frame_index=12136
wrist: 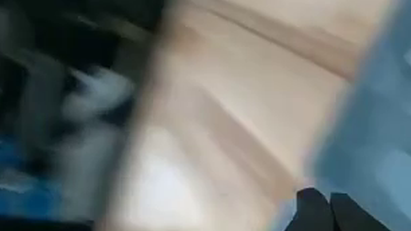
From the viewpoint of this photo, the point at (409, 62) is 0.196 meters away.
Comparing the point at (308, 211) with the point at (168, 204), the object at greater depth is the point at (168, 204).
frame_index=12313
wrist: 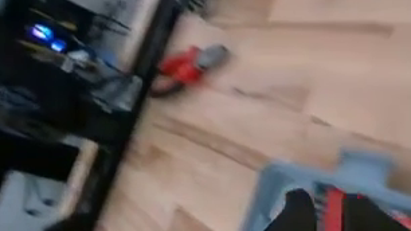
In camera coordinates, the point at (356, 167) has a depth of 0.271 meters.
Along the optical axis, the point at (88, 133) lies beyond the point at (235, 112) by 0.182 meters.
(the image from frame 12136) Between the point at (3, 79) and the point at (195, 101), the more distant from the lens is the point at (195, 101).
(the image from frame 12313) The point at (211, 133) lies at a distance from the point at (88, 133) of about 0.230 meters.
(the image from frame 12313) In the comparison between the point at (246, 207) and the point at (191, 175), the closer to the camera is the point at (246, 207).
